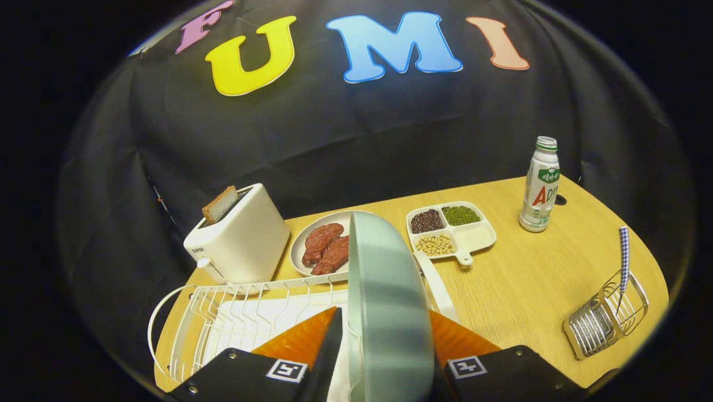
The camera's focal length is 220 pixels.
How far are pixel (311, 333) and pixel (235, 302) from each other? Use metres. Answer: Around 0.344 metres
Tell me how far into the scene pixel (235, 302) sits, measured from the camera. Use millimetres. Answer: Around 329 millimetres
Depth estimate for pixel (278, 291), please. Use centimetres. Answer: Around 34.6 centimetres
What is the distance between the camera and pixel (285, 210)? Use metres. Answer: Around 0.695 metres
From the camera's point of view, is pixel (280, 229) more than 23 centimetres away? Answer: Yes
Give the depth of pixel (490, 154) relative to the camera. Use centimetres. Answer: Around 58.7 centimetres
